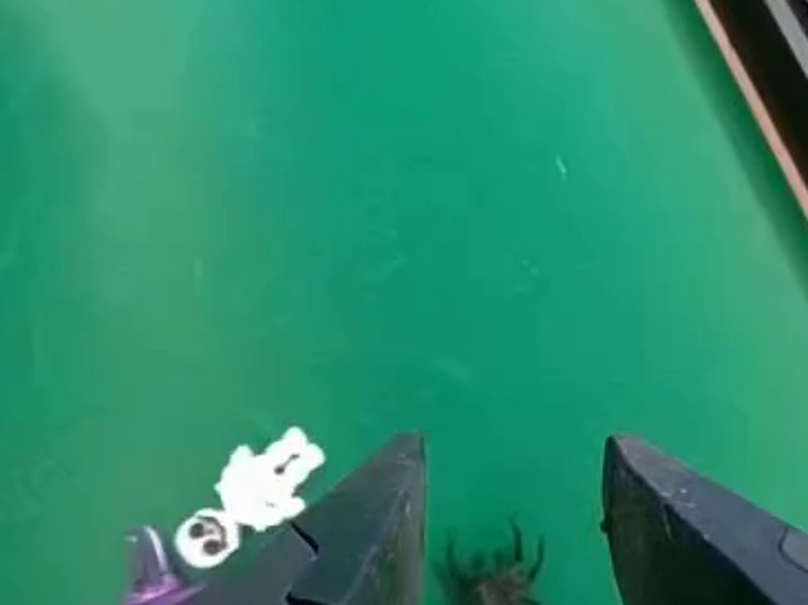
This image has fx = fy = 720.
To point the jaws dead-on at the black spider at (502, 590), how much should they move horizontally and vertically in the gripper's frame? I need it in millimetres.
The alignment correction needed for the black spider at (502, 590) in the gripper's frame is 2 mm to the left and 52 mm down.
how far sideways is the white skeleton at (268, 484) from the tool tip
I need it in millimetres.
It's 54 mm to the left.
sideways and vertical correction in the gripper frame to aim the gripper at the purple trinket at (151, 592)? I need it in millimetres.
You'd move 79 mm to the left and 48 mm down.
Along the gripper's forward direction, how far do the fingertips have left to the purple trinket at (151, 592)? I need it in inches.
That'd be 1.3 in.
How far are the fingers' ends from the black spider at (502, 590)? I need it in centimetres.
Roughly 6.5 cm.
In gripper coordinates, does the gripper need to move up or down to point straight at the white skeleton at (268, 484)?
To aim directly at the white skeleton at (268, 484), the end effector must shift, in its own frame, down.
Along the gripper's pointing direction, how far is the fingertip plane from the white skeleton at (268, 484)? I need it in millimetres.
45 mm or so.
